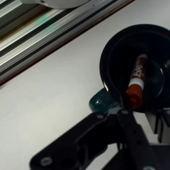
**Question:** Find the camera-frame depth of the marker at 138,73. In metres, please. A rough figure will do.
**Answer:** About 0.20 m

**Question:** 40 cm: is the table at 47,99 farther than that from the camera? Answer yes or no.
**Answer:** No

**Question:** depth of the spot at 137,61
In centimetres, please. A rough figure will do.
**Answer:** About 23 cm

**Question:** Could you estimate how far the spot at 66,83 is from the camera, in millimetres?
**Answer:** About 301 mm

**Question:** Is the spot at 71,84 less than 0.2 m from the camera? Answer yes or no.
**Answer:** No

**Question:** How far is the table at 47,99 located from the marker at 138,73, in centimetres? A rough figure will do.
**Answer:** About 17 cm

